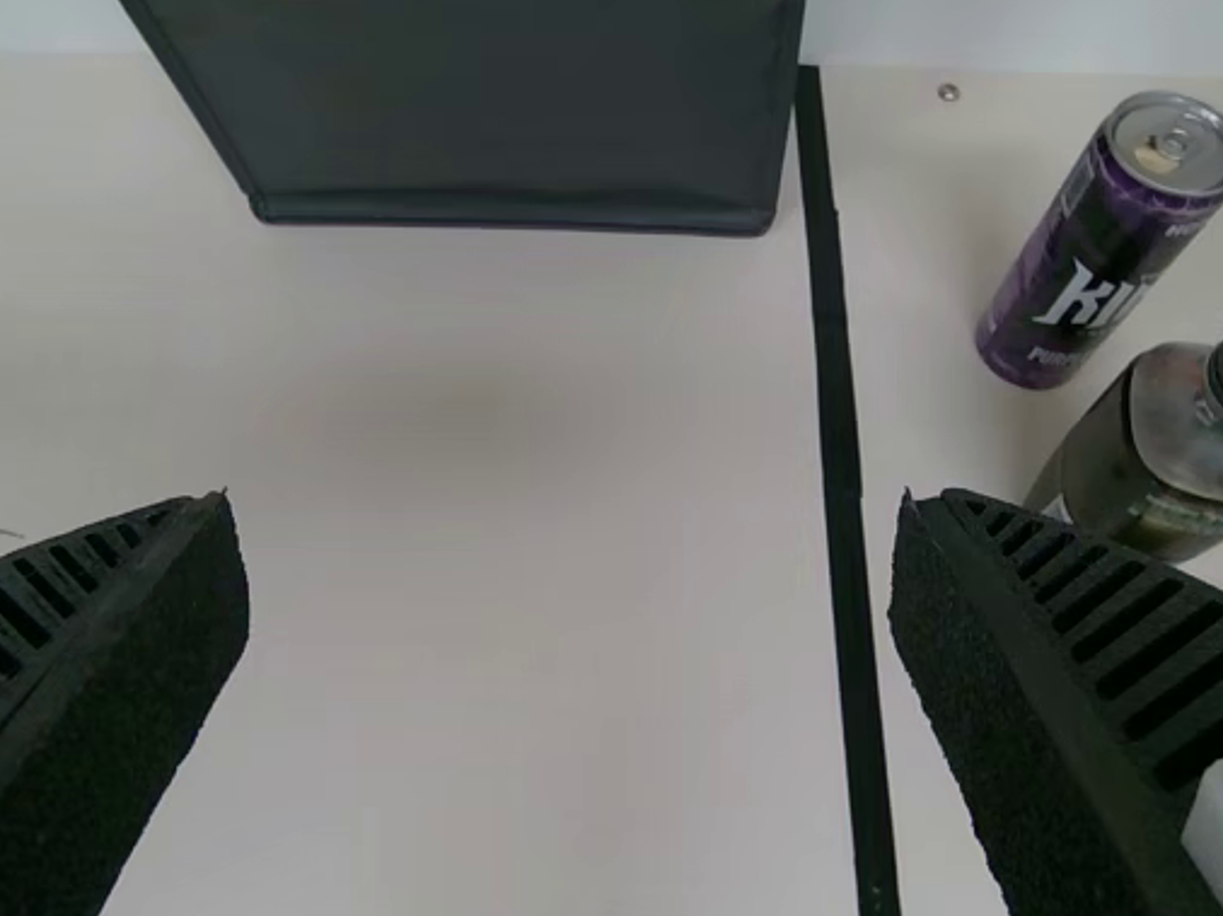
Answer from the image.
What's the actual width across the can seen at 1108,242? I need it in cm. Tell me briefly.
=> I'd say 5.6 centimeters.
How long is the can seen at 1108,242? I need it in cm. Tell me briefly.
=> My estimate is 15.7 centimeters.
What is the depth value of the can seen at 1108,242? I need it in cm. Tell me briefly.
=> It's 39.3 centimeters away.
